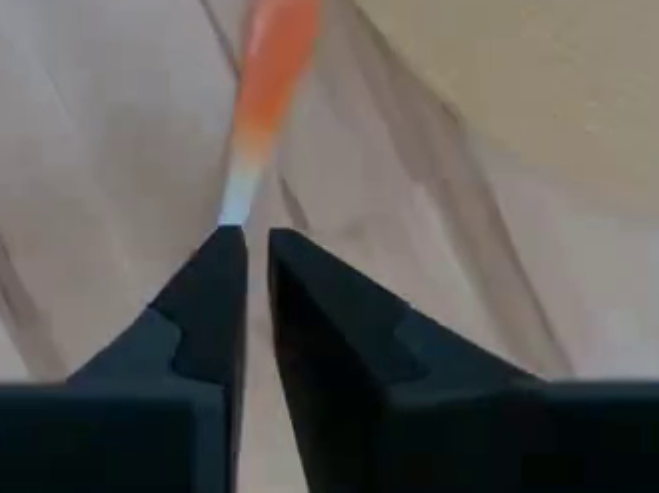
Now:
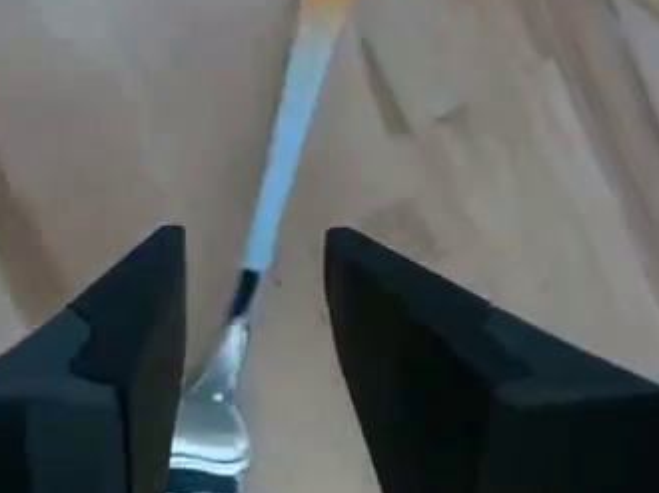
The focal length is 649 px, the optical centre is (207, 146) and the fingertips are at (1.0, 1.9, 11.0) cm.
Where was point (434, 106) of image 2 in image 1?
[335, 222]
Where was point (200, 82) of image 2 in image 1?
[162, 209]
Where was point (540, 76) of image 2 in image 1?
[414, 198]
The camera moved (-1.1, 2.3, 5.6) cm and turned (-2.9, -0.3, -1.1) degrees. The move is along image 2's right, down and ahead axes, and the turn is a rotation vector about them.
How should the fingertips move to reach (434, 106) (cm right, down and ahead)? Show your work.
Same point in image 1: (335, 222)
Lens distortion: small
Corrected for the turn = (335, 222) rotated by (2.9, 0.3, 1.1) degrees = (337, 191)
Disparity in x = 337 - 434 = -97 px
Pixels from centre = 337 - 207 = 130 px
Depth = (focal length × move right - pixels from centre × move ahead) / disparity = (649 × (-1.1) - 130 × 5.6) / (-97) = (-713.9 - 728) / (-97) = -1441.9 / (-97) = 14.9 cm
Right of the camera = (x - centre x) × depth / focal length = (434 - 207) × 14.9 / 649 = 5.2 cm
Down from the camera = (y - centre y) × depth / focal length = (106 - 146) × 14.9 / 649 = -0.9 cm
Offset = (right, down, depth) - fingertips = (5.2, -0.9, 14.9) - (1.0, 1.9, 11.0) = (4.2, -2.8, 3.9) cm
Would closing now pinch that exact spot? no
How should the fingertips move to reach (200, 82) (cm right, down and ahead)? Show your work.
Same point in image 1: (162, 209)
Lens distortion: small
Corrected for the turn = (162, 209) rotated by (2.9, 0.3, 1.1) degrees = (165, 175)
Disparity in y = 175 - 82 = 93 px
Pixels from centre = 175 - 146 = 29 px
Depth = (focal length × move down - pixels from centre × move ahead) / disparity = (649 × 2.3 - 29 × 5.6) / 93 = (1492.7 - 162.4) / 93 = 1330.3 / 93 = 14.3 cm
Right of the camera = (x - centre x) × depth / focal length = (200 - 207) × 14.3 / 649 = -0.2 cm
Down from the camera = (y - centre y) × depth / focal length = (82 - 146) × 14.3 / 649 = -1.4 cm
Offset = (right, down, depth) - fingertips = (-0.2, -1.4, 14.3) - (1.0, 1.9, 11.0) = (-1.2, -3.3, 3.3) cm
Would closing now pinch that exact spot? no
